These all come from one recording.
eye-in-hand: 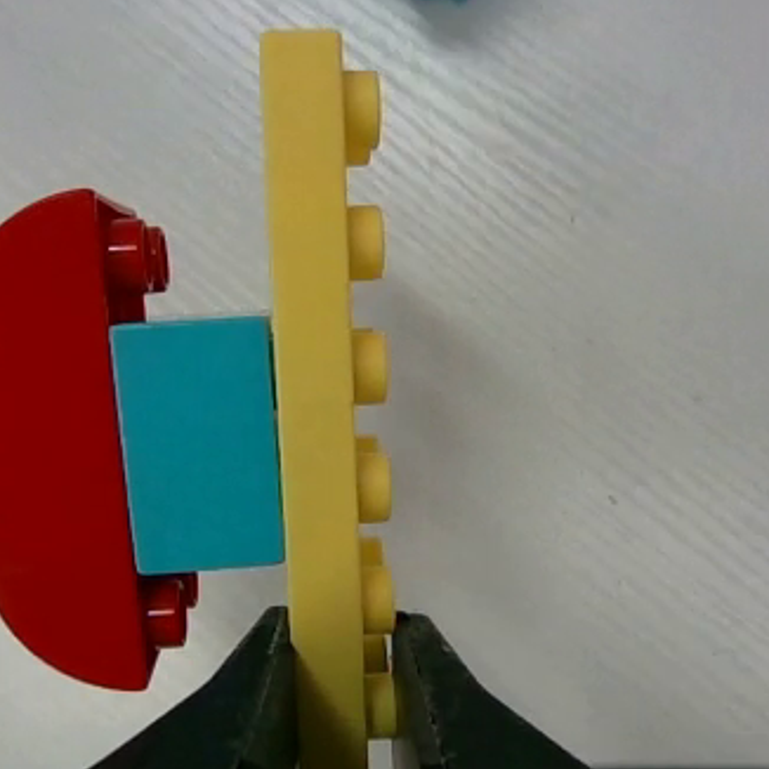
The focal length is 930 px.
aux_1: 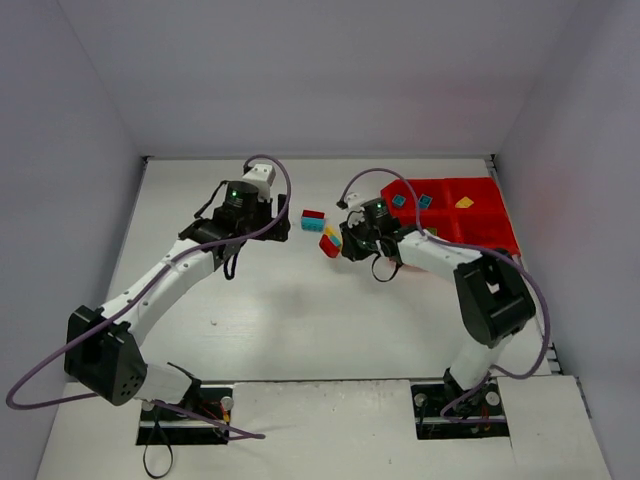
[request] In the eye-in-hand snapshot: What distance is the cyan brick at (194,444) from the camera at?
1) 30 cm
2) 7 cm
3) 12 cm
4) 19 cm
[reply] 3
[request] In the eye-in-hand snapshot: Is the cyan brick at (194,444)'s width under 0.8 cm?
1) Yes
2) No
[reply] 2
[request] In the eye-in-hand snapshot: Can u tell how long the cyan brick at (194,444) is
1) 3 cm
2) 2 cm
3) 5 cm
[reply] 1
